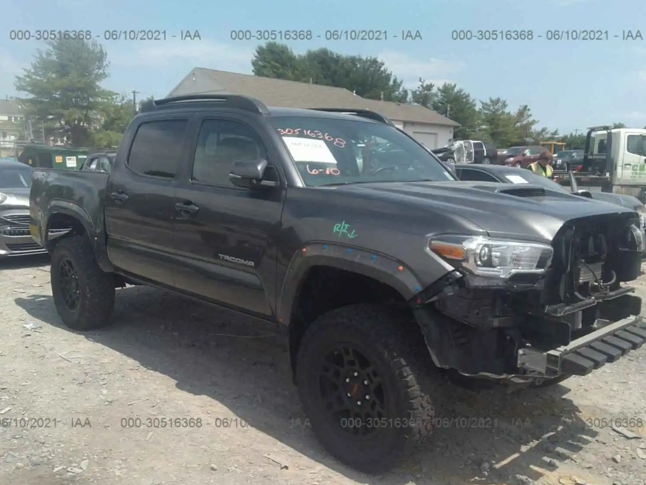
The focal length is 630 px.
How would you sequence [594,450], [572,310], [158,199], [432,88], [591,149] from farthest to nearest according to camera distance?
[432,88] → [591,149] → [158,199] → [594,450] → [572,310]

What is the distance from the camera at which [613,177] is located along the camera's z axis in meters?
17.9

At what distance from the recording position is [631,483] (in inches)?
136

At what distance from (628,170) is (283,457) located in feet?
56.3

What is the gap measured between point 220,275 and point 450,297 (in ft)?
6.13

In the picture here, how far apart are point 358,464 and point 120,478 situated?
1.33m

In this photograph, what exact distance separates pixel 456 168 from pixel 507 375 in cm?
653

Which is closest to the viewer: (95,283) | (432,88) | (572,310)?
(572,310)

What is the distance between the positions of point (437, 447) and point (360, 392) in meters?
0.79

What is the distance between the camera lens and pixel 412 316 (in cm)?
338

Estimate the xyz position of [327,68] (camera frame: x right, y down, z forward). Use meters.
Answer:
(0.50, -17.72, 64.95)

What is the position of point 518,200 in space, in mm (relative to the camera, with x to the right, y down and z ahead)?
(1056, -227, 3401)

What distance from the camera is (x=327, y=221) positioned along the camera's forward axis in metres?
3.54

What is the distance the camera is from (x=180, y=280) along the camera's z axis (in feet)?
15.5

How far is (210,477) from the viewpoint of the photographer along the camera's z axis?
3.49m

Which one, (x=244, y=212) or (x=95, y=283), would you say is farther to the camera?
(x=95, y=283)

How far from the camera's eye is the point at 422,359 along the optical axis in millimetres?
3263

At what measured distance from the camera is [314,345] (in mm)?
3589

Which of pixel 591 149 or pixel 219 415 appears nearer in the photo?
pixel 219 415

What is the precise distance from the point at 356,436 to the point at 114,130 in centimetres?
4497

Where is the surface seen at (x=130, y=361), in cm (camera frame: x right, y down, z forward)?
(-161, 100, 528)

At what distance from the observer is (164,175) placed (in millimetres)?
4903

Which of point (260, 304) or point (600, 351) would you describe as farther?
point (260, 304)
